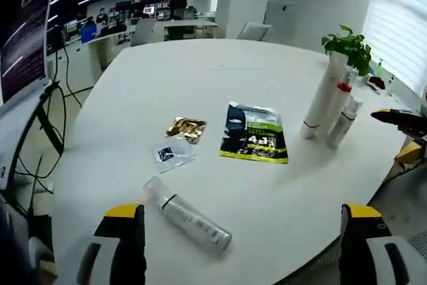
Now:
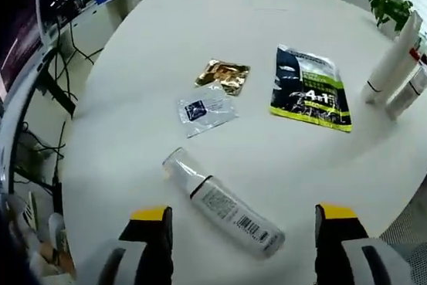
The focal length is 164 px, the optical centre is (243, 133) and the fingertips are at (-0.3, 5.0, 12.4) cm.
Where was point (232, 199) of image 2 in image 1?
[191, 209]
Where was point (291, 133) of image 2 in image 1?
[236, 169]
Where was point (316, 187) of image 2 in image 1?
[255, 206]
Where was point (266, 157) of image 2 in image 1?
[216, 186]
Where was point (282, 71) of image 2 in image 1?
[231, 123]
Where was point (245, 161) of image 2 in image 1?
[201, 188]
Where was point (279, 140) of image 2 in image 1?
[226, 174]
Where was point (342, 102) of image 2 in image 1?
[280, 141]
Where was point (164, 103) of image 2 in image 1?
[142, 147]
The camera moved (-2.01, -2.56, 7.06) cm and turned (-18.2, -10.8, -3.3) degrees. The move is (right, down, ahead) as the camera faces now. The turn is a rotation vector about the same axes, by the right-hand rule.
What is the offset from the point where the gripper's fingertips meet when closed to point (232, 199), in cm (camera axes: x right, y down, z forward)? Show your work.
In image 1: (191, 209)
Lens distortion: too large to triangulate
Depth by eye ≈ 12.3 cm
Right of the camera ≈ -0.9 cm
Down from the camera ≈ 5.3 cm
From the fingertips = (right, down, depth) - fingertips = (-0.9, 5.3, 12.3) - (-0.3, 5.0, 12.4) = (-0.6, 0.3, -0.1) cm
Between the fingers? yes
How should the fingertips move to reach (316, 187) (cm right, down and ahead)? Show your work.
In image 1: (255, 206)
Lens distortion: noticeable, but triangulation still works here
Corrected for the turn = (255, 206) rotated by (18.2, 10.8, 3.3) degrees = (282, 152)
Disparity in y = 152 - 187 = -35 px
Pixels from centre = 152 - 133 = 19 px
Depth = (focal length * move down - pixels from centre * move ahead) / disparity = (164 * (-2.56) - 19 * 7.06) / (-35) = (-419.84 - 134.14) / (-35) = -553.98 / (-35) = 15.8 cm
Right of the camera ≈ 7.9 cm
Down from the camera ≈ 5.9 cm
From the fingertips = (right, down, depth) - fingertips = (7.9, 5.9, 15.8) - (-0.3, 5.0, 12.4) = (8.2, 0.9, 3.4) cm
Between the fingers? no
